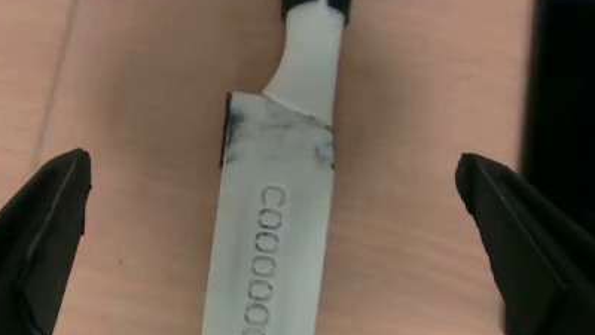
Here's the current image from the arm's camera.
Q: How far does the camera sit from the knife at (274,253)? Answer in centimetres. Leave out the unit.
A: 19.1
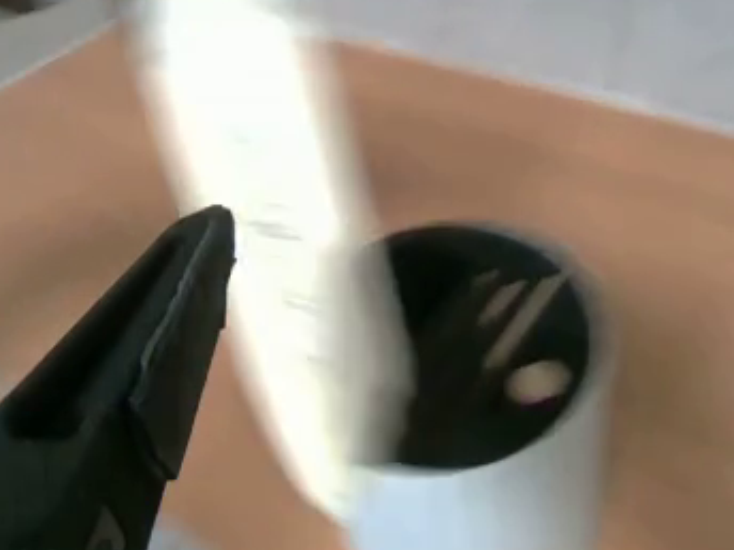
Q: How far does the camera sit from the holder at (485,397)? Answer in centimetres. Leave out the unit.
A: 30.1
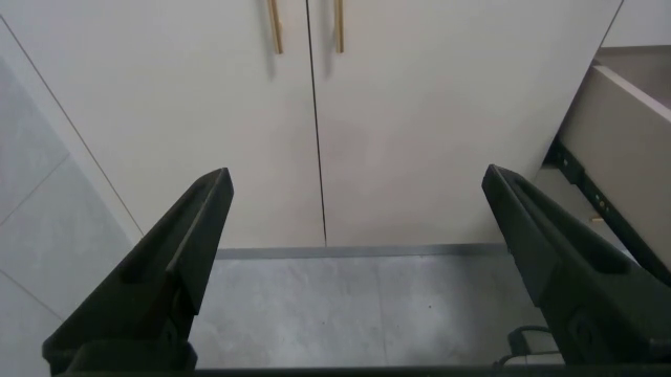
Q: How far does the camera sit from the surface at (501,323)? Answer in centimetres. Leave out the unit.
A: 77.7
